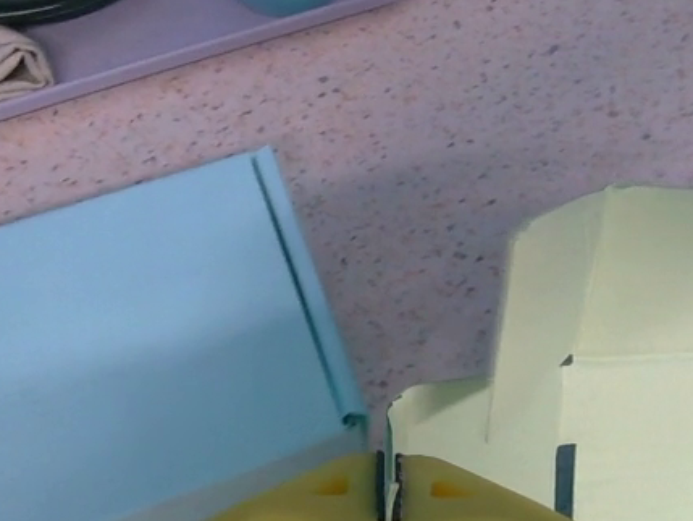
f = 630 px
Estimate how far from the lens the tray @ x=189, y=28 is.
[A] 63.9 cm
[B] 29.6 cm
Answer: [B]
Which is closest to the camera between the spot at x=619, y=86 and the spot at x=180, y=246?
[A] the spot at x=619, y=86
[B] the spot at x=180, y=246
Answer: [B]
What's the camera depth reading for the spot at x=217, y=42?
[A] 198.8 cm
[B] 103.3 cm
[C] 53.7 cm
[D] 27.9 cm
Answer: [D]
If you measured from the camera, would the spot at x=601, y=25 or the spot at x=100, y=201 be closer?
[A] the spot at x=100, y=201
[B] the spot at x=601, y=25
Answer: [A]
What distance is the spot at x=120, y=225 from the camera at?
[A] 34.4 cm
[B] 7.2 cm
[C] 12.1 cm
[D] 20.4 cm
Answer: [D]
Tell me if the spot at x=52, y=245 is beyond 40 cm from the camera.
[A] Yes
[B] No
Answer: [B]
